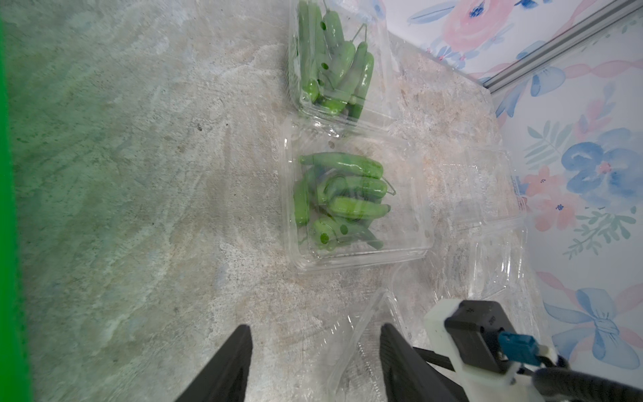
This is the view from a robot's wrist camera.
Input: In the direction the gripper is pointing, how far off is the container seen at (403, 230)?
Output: Approx. 21.1 centimetres
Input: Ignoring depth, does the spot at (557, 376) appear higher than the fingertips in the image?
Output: No
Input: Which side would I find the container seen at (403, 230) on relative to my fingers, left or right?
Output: Right
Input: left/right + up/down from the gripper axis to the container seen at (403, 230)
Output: 12.5 centimetres to the right, 9.0 centimetres down
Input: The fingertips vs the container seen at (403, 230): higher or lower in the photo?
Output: Lower
